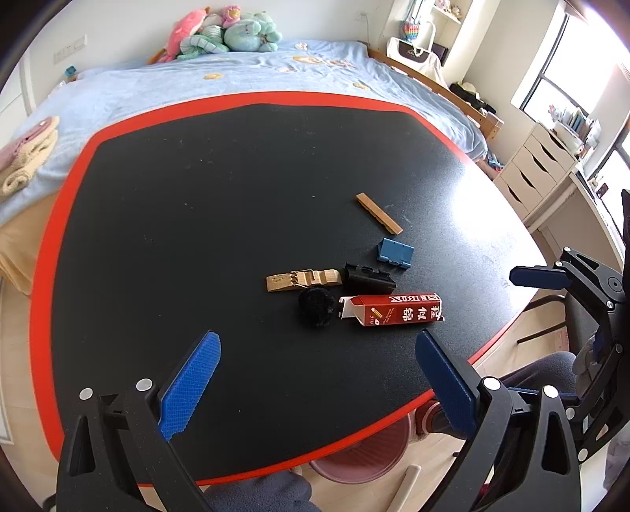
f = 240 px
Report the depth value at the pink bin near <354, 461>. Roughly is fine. 395 millimeters.
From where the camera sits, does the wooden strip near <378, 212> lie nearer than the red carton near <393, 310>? Nope.
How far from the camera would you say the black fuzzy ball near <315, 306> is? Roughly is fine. 163 millimeters.
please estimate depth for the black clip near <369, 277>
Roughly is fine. 185 millimeters.
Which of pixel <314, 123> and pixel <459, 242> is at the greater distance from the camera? Pixel <314, 123>.
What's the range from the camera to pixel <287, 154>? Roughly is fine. 270 millimeters.
